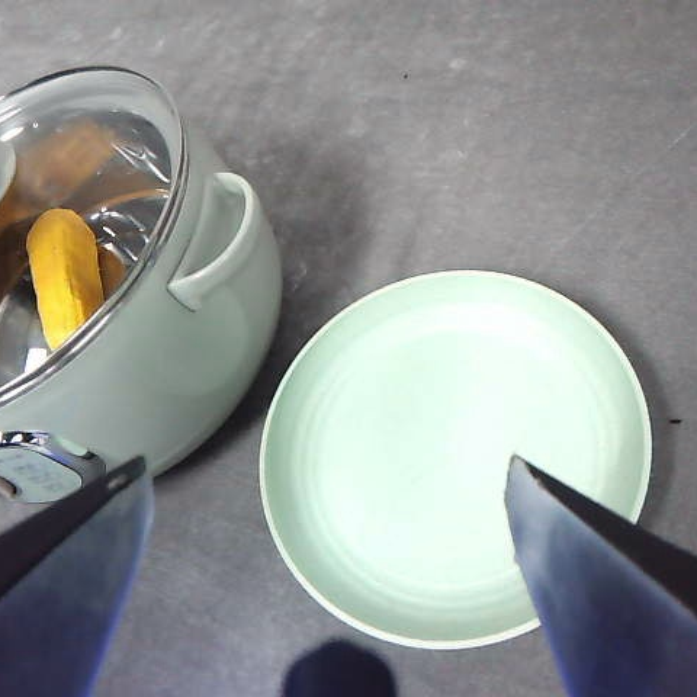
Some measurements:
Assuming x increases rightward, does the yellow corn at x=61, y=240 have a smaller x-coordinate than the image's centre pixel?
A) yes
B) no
A) yes
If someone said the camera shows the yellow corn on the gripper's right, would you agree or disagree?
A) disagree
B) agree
A) disagree
